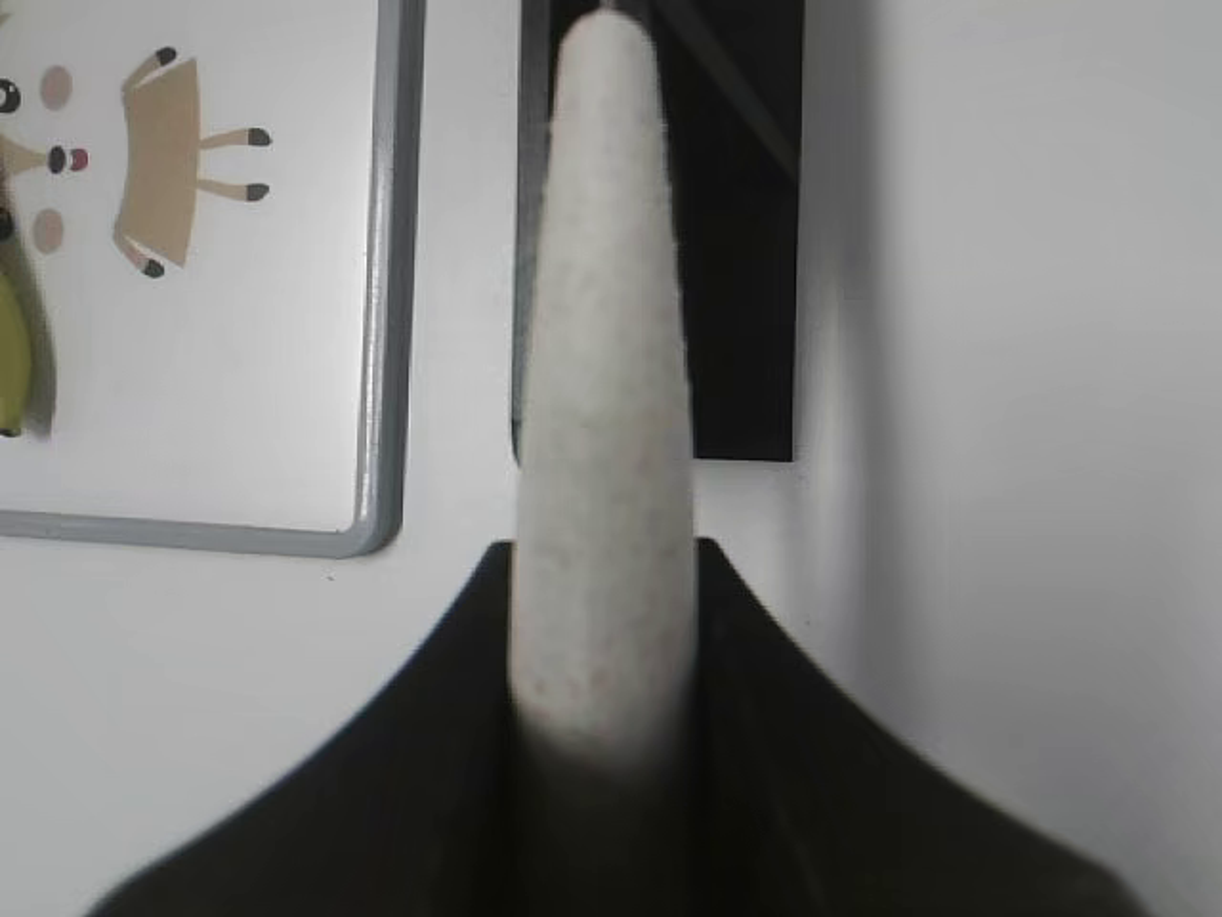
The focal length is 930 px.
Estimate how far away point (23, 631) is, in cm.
28.9
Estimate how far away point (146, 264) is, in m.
0.276
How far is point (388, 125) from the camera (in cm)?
26.6
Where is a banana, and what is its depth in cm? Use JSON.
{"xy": [14, 335], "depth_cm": 27.2}
